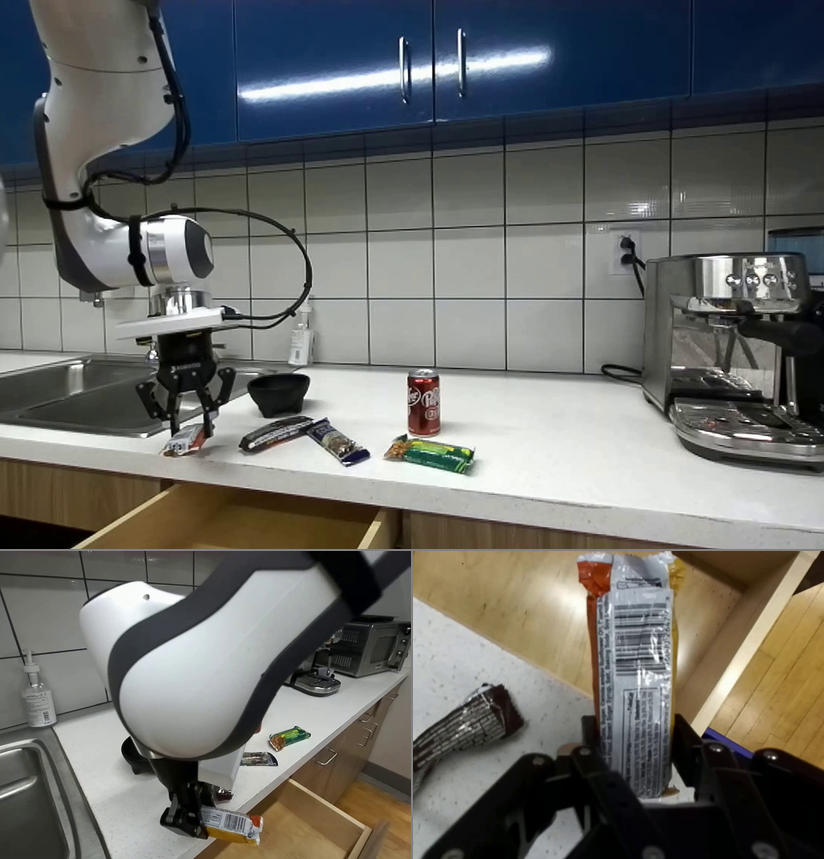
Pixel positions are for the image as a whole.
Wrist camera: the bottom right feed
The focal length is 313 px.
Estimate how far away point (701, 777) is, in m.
0.118
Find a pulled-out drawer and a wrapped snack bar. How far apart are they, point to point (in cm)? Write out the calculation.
Pulled-out drawer: at (503, 602), depth ≈ 35.2 cm
Wrapped snack bar: at (634, 645), depth ≈ 13.9 cm
Gap in the image plane ≈ 13.8 cm
Depth gap = 35.2 - 13.9 = 21.3 cm
Distance = √(gap in the image plane² + depth gap²) = √(13.8² + 21.3²) = 25.4 cm
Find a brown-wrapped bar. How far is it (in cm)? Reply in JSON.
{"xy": [439, 748], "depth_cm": 17.5}
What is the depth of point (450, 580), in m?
0.357
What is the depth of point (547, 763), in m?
0.118
